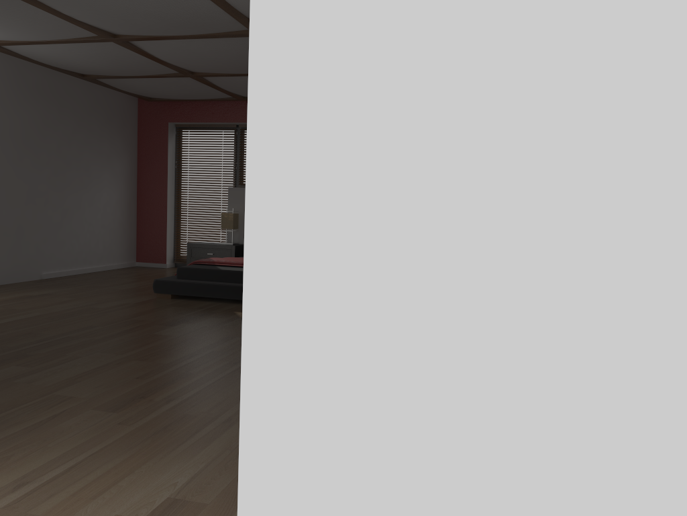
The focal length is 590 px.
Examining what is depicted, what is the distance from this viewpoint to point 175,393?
2.96 metres

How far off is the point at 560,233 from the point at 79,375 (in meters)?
2.76

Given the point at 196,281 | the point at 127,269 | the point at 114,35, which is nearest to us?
the point at 114,35

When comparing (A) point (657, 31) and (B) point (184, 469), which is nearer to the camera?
(A) point (657, 31)

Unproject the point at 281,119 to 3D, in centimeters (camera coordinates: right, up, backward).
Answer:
(-15, 33, -145)

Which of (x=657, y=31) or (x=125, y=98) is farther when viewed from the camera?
(x=125, y=98)

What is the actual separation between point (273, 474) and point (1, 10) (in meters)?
4.52

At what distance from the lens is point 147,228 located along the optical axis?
8741 millimetres

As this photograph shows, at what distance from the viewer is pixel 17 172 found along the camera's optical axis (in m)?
6.55

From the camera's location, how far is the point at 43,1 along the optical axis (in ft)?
14.2

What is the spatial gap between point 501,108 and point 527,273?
1.22 feet

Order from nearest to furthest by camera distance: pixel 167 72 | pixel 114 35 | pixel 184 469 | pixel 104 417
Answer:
pixel 184 469, pixel 104 417, pixel 114 35, pixel 167 72

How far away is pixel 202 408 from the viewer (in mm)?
2758

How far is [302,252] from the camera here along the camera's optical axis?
145 centimetres

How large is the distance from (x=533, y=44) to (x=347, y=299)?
707mm

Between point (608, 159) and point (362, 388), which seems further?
point (362, 388)

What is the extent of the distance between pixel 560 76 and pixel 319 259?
0.68 m

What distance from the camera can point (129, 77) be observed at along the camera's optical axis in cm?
682

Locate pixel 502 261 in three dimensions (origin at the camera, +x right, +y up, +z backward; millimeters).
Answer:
(358, -7, -1341)

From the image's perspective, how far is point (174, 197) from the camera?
883cm

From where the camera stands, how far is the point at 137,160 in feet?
28.6

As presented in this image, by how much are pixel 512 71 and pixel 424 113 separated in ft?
0.69

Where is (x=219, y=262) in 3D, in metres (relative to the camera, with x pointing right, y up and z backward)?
(-1.30, -0.05, -6.26)
